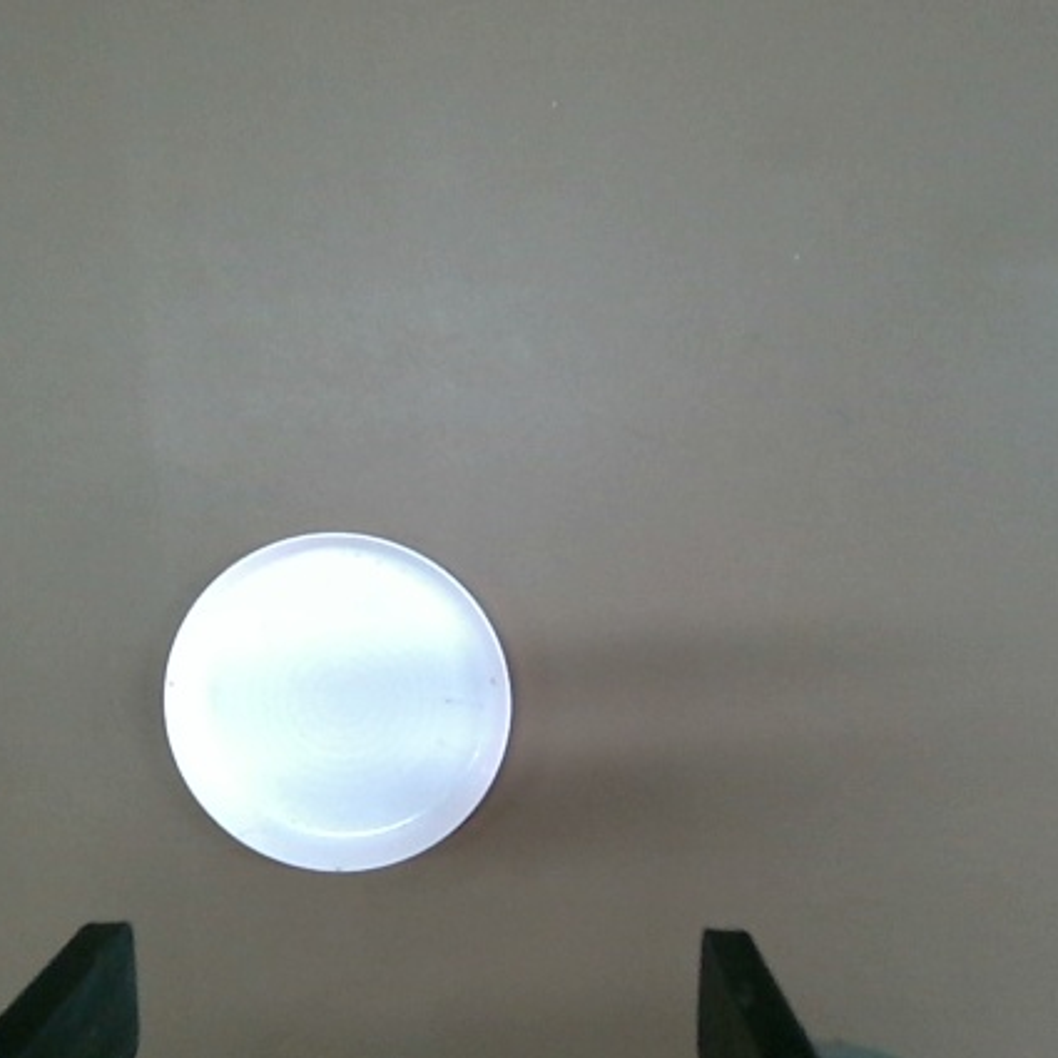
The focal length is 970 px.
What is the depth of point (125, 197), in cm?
50.0
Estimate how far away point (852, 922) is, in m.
0.55
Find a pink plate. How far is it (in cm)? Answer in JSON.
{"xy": [337, 703], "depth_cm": 53.0}
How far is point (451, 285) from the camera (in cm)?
50.8
